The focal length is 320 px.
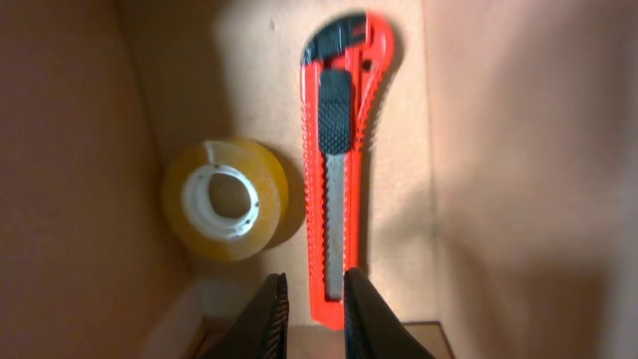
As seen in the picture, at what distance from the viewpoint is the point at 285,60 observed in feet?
0.478

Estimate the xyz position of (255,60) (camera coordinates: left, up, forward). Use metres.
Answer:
(0.027, 0.053, 0.147)

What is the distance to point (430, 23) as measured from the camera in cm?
13.2

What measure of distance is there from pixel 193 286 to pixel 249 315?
5.28 inches

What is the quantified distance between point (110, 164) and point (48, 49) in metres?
0.046

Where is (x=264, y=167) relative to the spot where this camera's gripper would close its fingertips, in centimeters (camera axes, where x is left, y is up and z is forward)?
(2.4, 4.0, 5.6)

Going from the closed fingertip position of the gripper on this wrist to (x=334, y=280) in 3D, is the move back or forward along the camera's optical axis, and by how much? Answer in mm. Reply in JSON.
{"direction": "forward", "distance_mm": 67}

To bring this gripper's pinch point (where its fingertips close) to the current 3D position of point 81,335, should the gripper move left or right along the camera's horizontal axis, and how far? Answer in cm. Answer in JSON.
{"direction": "left", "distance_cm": 8.4}

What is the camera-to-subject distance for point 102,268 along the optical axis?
0.127 metres

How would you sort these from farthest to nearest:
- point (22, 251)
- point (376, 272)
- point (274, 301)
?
point (376, 272) → point (22, 251) → point (274, 301)

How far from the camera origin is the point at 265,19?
0.141m

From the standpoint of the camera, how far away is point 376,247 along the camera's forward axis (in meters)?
0.166

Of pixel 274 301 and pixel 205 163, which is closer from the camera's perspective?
pixel 274 301

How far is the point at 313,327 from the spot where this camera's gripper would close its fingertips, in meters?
0.102

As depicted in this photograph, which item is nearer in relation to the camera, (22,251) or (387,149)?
(22,251)

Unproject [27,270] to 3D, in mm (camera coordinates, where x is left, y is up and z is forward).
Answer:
(89, -29, 99)

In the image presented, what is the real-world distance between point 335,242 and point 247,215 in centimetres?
4.5

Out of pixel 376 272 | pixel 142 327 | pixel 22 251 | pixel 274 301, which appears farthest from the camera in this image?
pixel 376 272

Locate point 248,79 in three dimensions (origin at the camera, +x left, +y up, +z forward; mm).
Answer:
(31, 46, 149)

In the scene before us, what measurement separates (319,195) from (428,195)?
5.3 cm

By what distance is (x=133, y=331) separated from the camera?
0.455ft

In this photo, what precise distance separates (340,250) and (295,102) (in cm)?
7.4

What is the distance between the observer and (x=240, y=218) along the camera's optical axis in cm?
16.3

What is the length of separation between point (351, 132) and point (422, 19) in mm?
56

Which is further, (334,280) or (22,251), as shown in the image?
(334,280)

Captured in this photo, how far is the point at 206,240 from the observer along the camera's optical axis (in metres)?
0.162

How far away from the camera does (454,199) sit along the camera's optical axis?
0.436 feet
